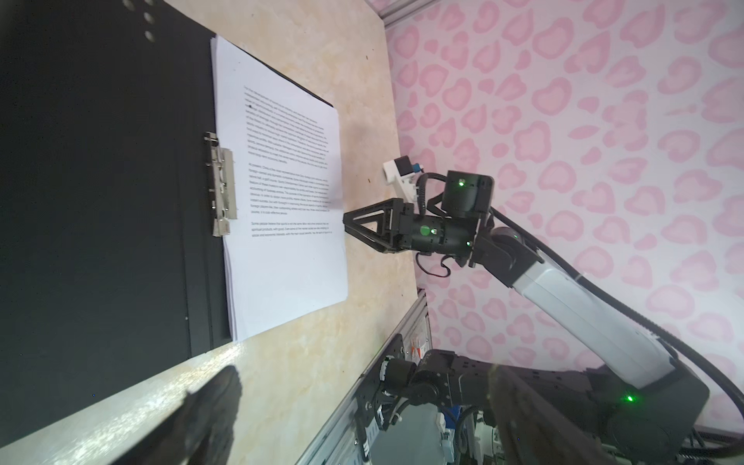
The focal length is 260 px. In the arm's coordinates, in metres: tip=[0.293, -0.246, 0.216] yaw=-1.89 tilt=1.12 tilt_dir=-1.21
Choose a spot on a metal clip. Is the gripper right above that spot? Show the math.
Metal clip: at (221, 155)
Spot straight below the gripper: (127, 323)
Error right in the picture ≈ 0.062 m
Error up in the picture ≈ 0.151 m
Picture right, in the arm's axes = (cos(yaw), sin(yaw)) = (cos(-1.89), sin(-1.89)) = (-0.314, -0.949)
Picture up, in the arm's axes = (-sin(yaw), cos(yaw)) = (0.949, -0.314)
Move = error right × picture right + error up × picture up = 0.062 × (-0.314, -0.949) + 0.151 × (0.949, -0.314) = (0.124, -0.106) m
Goal = tip + move = (0.293, -0.246) + (0.124, -0.106) = (0.417, -0.352) m
Length of the move = √(0.124² + (-0.106)²) = 0.163 m
Lined up (within 0.02 m)? 0.163 ≥ 0.02, so no
